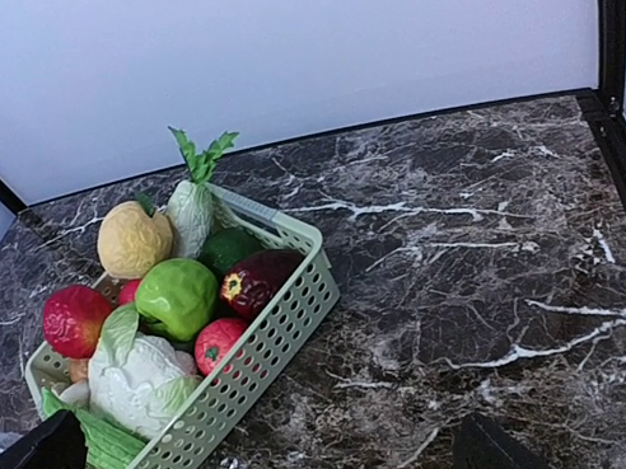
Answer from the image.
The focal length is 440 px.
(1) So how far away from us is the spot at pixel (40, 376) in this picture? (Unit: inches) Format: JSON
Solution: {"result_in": 15.1}
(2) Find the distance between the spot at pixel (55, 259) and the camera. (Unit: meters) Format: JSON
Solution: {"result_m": 0.655}
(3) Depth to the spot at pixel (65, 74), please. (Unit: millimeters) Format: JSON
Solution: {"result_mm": 591}
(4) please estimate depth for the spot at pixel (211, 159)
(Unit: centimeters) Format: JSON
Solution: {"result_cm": 41.1}
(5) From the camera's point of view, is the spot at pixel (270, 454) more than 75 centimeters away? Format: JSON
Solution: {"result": false}
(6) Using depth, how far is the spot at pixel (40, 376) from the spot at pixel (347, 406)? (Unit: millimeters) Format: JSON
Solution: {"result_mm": 321}
